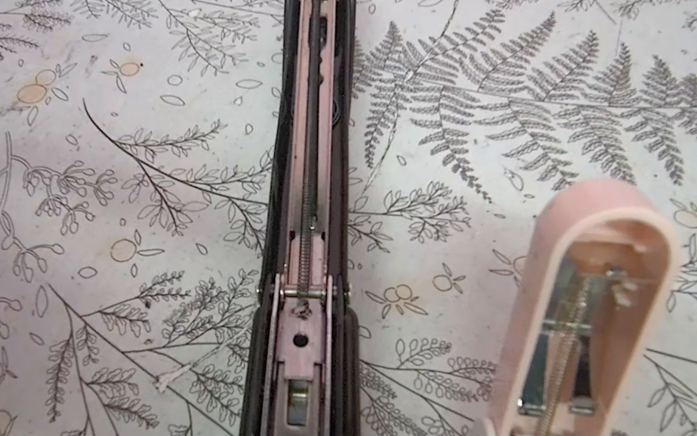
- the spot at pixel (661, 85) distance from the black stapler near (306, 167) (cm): 14.8
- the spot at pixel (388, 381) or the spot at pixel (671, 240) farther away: spot at pixel (388, 381)
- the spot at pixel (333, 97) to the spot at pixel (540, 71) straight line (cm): 9.7
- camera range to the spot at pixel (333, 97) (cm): 18.5
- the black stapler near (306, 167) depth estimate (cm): 16.8
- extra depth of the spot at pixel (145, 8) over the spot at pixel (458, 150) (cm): 4.9
